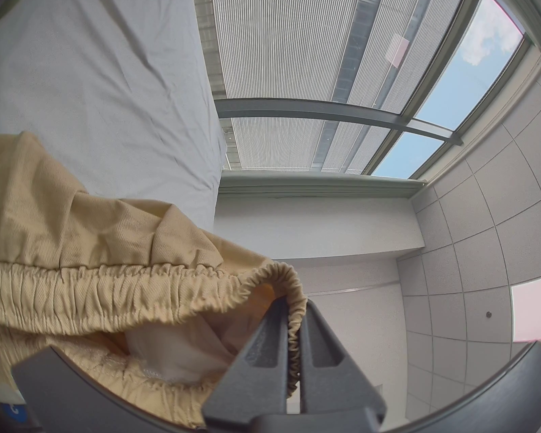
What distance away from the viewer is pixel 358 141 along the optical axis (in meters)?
1.47

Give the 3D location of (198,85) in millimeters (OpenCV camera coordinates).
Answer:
(-411, -703, 780)

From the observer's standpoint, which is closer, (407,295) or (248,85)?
(248,85)

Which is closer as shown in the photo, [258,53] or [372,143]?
[258,53]

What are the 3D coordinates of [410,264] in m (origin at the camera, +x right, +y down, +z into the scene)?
(2.071, 0.750, 2.087)

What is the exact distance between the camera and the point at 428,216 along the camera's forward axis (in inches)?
68.56

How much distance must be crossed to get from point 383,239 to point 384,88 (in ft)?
5.49

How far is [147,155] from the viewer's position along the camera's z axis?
49.8 centimetres

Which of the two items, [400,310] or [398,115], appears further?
[400,310]

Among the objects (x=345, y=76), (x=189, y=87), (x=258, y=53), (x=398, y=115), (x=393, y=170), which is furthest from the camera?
(x=393, y=170)

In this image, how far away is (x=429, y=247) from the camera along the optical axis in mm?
1727

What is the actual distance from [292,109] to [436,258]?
2.41 meters

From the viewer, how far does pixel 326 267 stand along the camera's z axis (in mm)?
2416

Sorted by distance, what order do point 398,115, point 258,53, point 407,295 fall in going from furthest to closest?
point 407,295 > point 398,115 > point 258,53

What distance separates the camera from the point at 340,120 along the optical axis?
3.971 ft

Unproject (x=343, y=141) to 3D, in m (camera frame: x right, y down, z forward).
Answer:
(0.685, -0.709, 1.484)

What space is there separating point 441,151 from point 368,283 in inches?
81.72

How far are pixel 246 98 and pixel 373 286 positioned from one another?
2884 millimetres

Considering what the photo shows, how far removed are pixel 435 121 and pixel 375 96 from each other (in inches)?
33.67

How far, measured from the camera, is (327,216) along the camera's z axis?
202.8 centimetres

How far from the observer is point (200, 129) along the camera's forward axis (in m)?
0.91

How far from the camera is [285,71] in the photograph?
982 millimetres

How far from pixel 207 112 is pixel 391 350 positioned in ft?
12.03
